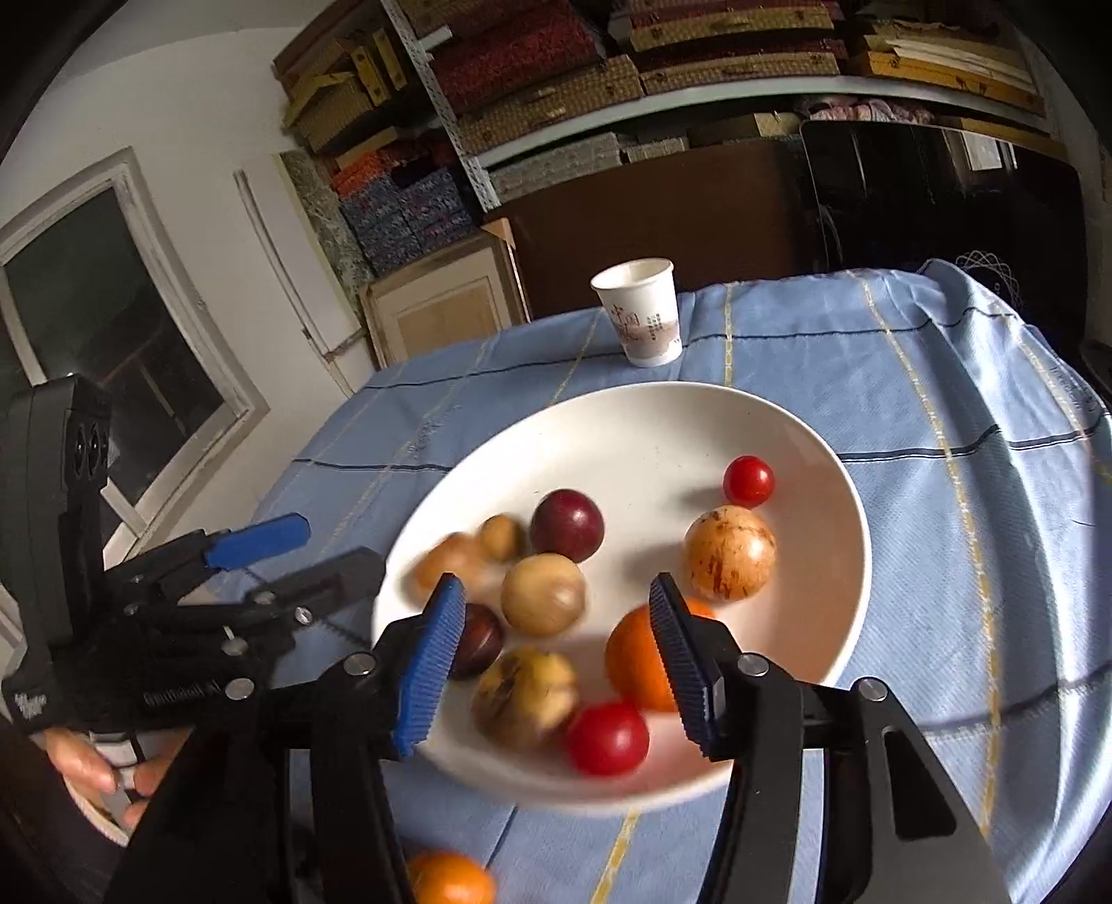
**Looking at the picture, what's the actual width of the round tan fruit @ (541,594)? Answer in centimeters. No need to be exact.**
4 cm

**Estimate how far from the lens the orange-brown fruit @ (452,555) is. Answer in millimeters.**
224 mm

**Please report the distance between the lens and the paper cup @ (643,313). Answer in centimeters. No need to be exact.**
34 cm

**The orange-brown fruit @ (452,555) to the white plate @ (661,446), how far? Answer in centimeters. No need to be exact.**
15 cm

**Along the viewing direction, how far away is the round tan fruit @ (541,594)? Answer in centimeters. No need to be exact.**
19 cm

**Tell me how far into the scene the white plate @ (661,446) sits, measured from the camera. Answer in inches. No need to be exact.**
11 in

